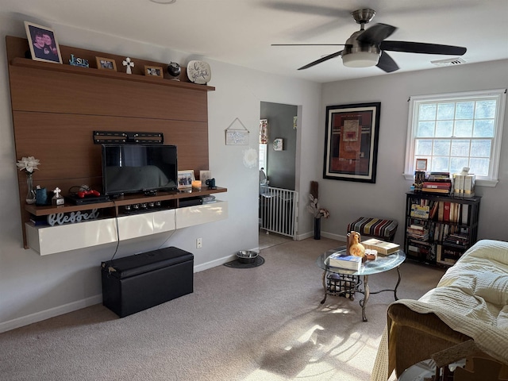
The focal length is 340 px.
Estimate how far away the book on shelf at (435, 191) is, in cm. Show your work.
Edges: (421, 189), (450, 192)
Real span ≈ 34.4 cm
Span in pixels = sqrt((450 - 421)^2 + (192 - 189)^2) = 29 px
Distance from the camera = focal length * real span / span in pixels = 340 * 34.4 / 29 = 403.3 cm
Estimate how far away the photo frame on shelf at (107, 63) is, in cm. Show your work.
Edges: (96, 62), (116, 65)
Real span ≈ 17.4 cm
Span in pixels = sqrt((116 - 96)^2 + (65 - 62)^2) = 20 px
Distance from the camera = focal length * real span / span in pixels = 340 * 17.4 / 20 = 295.8 cm
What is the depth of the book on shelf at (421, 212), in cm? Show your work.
Edges: (410, 210), (429, 212)
Real span ≈ 23.5 cm
Span in pixels = sqrt((429 - 410)^2 + (212 - 210)^2) = 19 px
Distance from the camera = focal length * real span / span in pixels = 340 * 23.5 / 19 = 420.5 cm
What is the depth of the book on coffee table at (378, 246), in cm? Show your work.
Edges: (361, 242), (398, 251)
Real span ≈ 36.3 cm
Span in pixels = sqrt((398 - 361)^2 + (251 - 242)^2) = 38 px
Distance from the camera = focal length * real span / span in pixels = 340 * 36.3 / 38 = 324.8 cm
